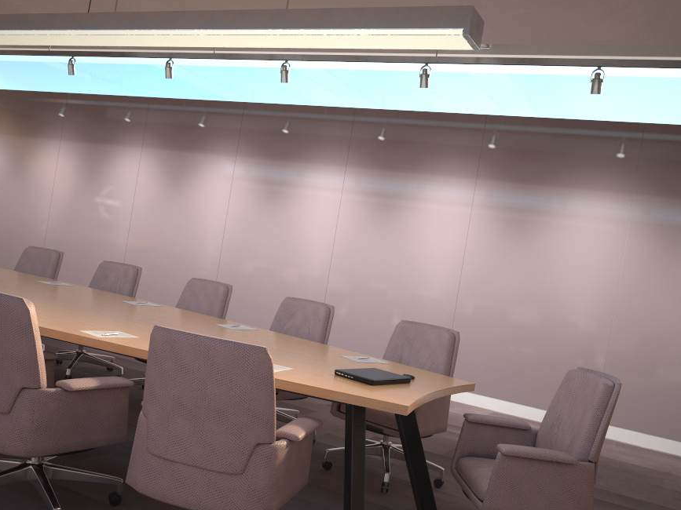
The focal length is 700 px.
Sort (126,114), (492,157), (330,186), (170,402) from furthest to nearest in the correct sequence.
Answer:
(126,114) → (330,186) → (492,157) → (170,402)

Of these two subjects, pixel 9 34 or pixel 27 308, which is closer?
pixel 27 308

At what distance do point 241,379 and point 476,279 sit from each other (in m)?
5.16

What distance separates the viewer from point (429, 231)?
24.8 ft

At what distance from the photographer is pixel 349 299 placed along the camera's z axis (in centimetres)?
791

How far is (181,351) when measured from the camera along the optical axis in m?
2.47

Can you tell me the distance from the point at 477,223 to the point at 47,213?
20.9ft

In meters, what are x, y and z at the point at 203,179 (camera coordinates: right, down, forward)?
(-1.76, -0.97, 8.97)

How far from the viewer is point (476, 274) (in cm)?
728

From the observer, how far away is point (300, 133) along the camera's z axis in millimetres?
8369

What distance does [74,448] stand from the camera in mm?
2889

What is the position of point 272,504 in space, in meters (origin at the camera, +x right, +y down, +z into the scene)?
(-0.25, 0.90, 2.51)

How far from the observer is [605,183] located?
6780 millimetres

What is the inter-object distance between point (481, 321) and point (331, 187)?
7.69 ft

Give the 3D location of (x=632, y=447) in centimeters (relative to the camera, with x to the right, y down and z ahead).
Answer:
(269, 177, 634)

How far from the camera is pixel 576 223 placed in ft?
22.6

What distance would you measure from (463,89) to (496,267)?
2110 millimetres

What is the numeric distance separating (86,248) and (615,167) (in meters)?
6.97

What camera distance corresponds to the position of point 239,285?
8591 mm

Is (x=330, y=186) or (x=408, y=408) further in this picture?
(x=330, y=186)

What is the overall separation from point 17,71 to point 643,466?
10.5m

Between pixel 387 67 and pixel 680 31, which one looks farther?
pixel 387 67

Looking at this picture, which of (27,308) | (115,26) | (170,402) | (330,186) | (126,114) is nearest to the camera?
(170,402)
